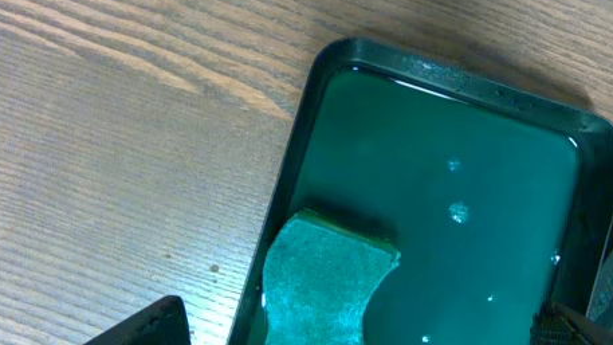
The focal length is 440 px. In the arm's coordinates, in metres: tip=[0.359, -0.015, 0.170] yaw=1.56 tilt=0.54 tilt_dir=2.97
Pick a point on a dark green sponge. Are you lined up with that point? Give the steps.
Dark green sponge: pixel (326, 267)
Where the gripper would land: (333, 249)
Offset right in the picture ~ -0.003 m
Offset up in the picture ~ -0.010 m
Picture right, in the arm's axes = (cos(yaw), sin(yaw)) = (cos(1.56), sin(1.56)) = (0.011, 1.000)
Picture up, in the arm's axes = (-sin(yaw), cos(yaw)) = (-1.000, 0.011)
Move = offset right * picture right + offset up * picture up = -0.003 * (0.011, 1.000) + (-0.010) * (-1.000, 0.011) = (0.010, -0.003) m
New position = tip + move = (0.359, -0.015) + (0.010, -0.003) = (0.369, -0.018) m
Length of the move = sqrt(0.010**2 + (-0.003)**2) = 0.010 m
Lined up (within 0.02 m)? 0.010 < 0.02, so yes
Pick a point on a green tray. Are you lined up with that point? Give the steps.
Green tray: pixel (452, 165)
Where the gripper would land: (333, 249)
Offset right in the picture ~ 0.077 m
Offset up in the picture ~ 0.051 m
Picture right, in the arm's axes = (cos(yaw), sin(yaw)) = (cos(1.56), sin(1.56)) = (0.011, 1.000)
Picture up, in the arm's axes = (-sin(yaw), cos(yaw)) = (-1.000, 0.011)
Move = offset right * picture right + offset up * picture up = 0.077 * (0.011, 1.000) + 0.051 * (-1.000, 0.011) = (-0.050, 0.078) m
New position = tip + move = (0.359, -0.015) + (-0.050, 0.078) = (0.309, 0.063) m
Length of the move = sqrt((-0.050)**2 + 0.078**2) = 0.093 m
Lined up (within 0.02 m)? 0.093 >= 0.02, so no
